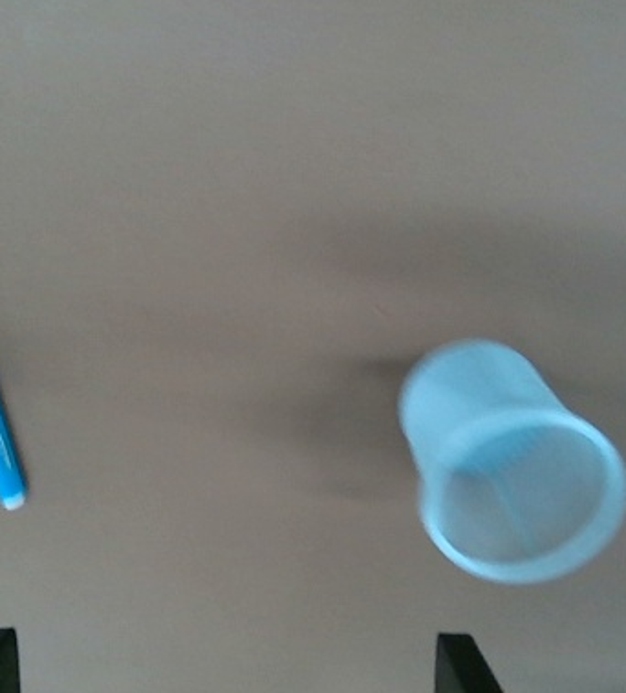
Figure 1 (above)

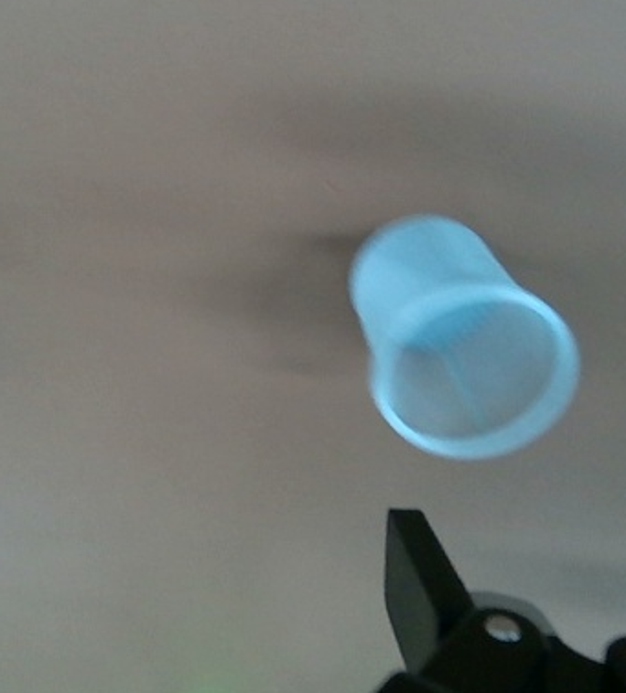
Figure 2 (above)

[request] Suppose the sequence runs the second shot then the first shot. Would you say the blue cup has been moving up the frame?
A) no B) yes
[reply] A) no
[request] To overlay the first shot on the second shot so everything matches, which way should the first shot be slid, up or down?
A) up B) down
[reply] A) up
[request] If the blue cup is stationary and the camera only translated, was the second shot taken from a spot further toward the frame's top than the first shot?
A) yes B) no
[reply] B) no
